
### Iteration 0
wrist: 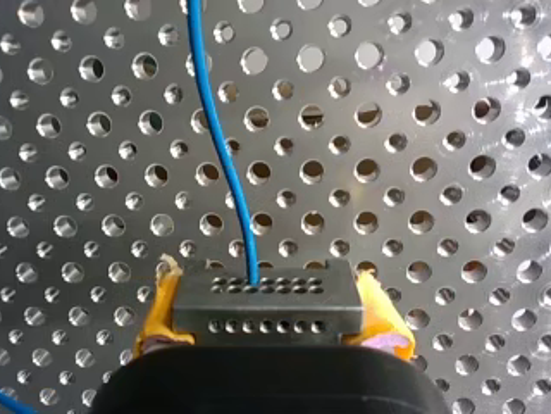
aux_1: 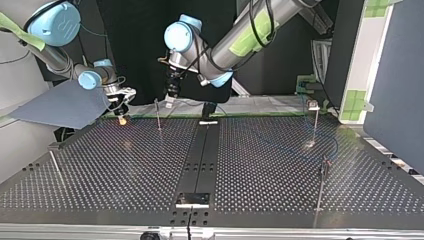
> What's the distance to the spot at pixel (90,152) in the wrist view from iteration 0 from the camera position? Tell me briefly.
Depth: 0.199 m.
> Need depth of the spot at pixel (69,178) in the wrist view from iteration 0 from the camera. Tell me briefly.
Close to 0.203 m.

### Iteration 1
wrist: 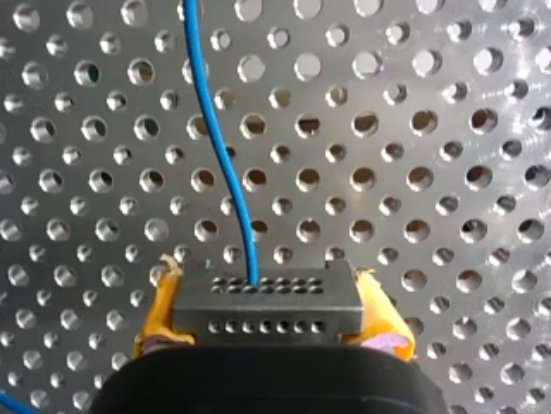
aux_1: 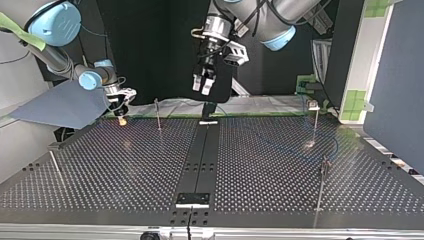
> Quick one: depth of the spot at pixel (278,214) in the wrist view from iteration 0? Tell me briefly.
0.201 m from the camera.
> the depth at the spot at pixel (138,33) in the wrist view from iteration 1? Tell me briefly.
Somewhere near 0.185 m.
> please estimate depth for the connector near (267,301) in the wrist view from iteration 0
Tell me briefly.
The camera is 0.113 m from the connector near (267,301) in the wrist view from iteration 0.
